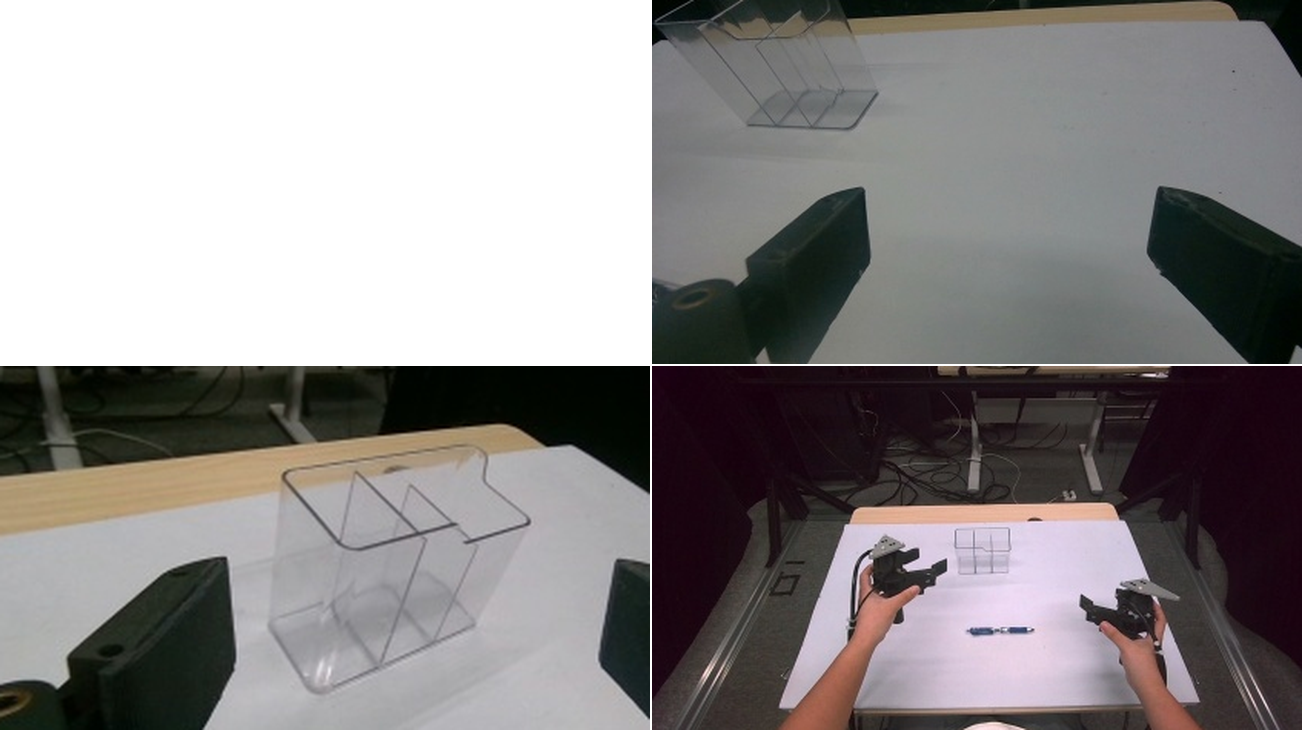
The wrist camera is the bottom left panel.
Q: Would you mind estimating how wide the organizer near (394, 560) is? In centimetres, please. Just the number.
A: 14.4
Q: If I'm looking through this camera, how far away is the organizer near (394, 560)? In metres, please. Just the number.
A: 0.210
